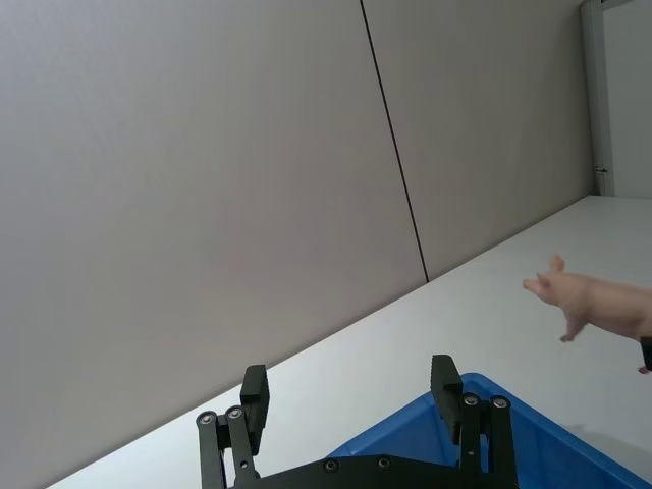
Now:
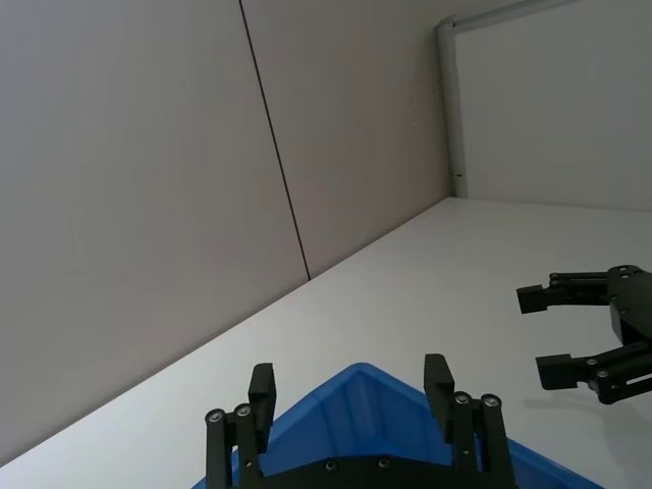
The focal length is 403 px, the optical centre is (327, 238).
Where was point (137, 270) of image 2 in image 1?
[269, 267]
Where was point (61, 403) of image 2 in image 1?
[209, 376]
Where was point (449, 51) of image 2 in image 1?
[596, 30]
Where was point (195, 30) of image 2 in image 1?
[321, 46]
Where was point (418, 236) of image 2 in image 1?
[550, 239]
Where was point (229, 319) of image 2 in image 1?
[348, 315]
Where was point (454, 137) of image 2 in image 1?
[600, 127]
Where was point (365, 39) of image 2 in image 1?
[492, 31]
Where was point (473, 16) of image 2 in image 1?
out of view
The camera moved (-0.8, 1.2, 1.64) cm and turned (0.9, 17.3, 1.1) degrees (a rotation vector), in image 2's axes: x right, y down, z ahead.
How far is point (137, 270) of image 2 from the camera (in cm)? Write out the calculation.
In image 1: (269, 267)
Lens distortion: small
Corrected for the turn = (269, 267) rotated by (-0.9, -17.3, -1.1) degrees = (135, 279)
Disparity in y = 279 − 270 = 9 px, too small to triangulate
Estimated depth ≈ 47.0 cm
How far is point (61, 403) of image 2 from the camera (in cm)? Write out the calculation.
In image 1: (209, 376)
Lens distortion: small
Corrected for the turn = (209, 376) rotated by (-0.9, -17.3, -1.1) degrees = (61, 409)
Disparity in y = 409 − 403 = 6 px, too small to triangulate
Estimated depth ≈ 42.9 cm
